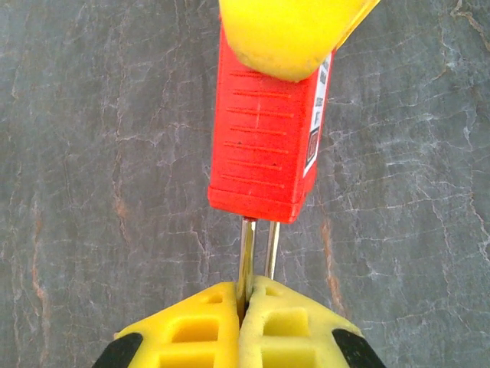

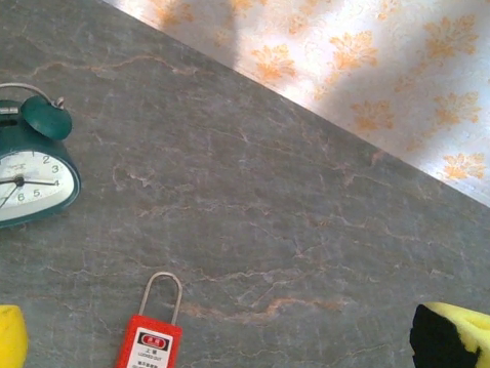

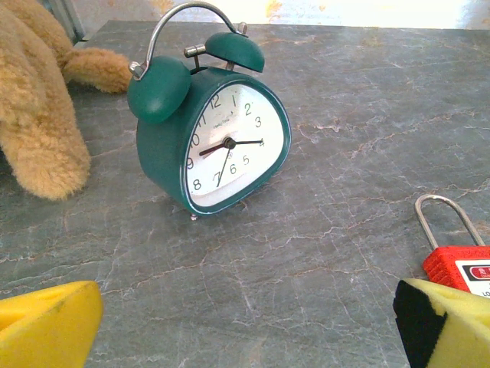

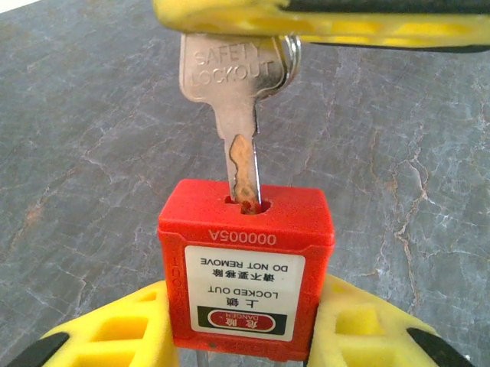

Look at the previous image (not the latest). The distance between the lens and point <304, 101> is 28.3 centimeters.
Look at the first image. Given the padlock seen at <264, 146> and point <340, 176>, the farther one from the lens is point <340, 176>.
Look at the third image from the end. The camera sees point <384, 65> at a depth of 47.2 centimeters.
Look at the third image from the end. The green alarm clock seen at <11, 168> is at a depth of 26.6 centimeters.
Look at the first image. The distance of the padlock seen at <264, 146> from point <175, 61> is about 22.9 centimeters.
